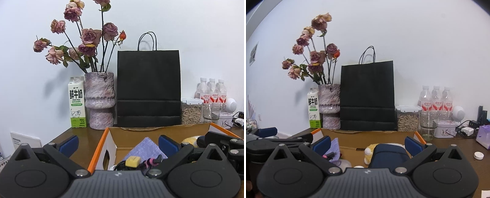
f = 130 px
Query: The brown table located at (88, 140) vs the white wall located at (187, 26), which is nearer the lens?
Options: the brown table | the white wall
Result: the brown table
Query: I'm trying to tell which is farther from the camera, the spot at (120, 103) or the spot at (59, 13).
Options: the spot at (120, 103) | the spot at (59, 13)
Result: the spot at (59, 13)
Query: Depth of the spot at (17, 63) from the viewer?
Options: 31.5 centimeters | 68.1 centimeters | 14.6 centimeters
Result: 68.1 centimeters
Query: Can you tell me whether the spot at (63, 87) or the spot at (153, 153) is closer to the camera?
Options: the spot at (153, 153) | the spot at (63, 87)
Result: the spot at (153, 153)
